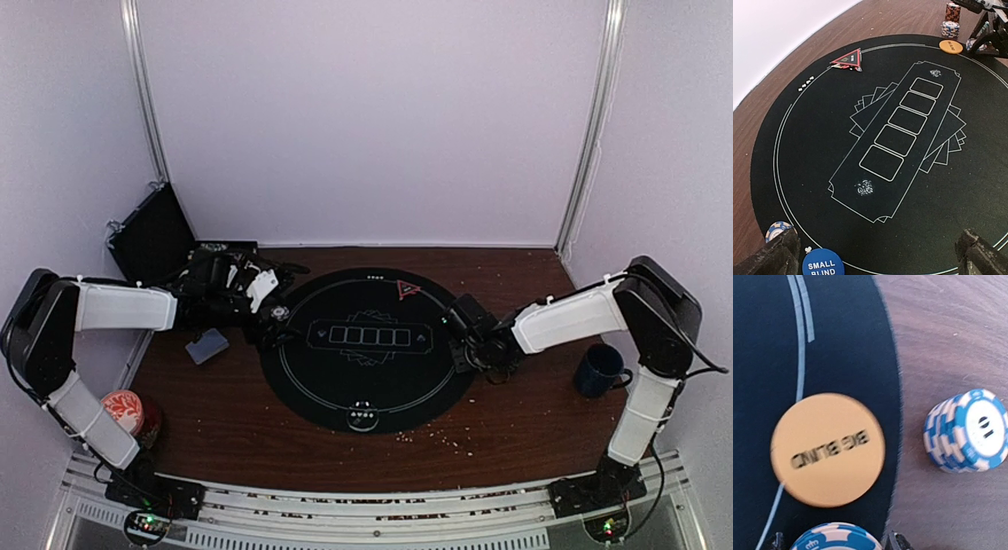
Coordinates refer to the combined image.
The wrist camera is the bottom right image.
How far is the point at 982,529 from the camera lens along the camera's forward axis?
133mm

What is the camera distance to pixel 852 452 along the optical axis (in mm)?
109

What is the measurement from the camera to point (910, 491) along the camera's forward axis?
0.401 ft

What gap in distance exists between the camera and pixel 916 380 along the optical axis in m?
0.14

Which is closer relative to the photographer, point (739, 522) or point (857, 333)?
point (739, 522)

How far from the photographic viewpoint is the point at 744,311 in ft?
0.37

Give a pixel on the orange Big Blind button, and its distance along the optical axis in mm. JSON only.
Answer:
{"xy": [829, 449], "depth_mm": 106}

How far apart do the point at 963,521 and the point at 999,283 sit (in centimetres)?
21.2

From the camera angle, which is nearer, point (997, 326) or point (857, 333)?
point (857, 333)

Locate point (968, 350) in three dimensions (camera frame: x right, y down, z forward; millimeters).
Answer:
(67, -41, 161)

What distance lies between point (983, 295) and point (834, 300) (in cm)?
13.6

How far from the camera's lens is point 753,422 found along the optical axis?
102mm

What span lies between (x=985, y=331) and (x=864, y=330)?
10.1 centimetres

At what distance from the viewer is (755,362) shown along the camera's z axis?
108 mm

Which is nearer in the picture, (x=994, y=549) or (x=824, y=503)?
(x=824, y=503)

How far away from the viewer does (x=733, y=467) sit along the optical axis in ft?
0.31

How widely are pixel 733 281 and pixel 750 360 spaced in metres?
0.05

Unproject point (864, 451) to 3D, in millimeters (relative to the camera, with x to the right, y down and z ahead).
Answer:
(-3, 17, 111)
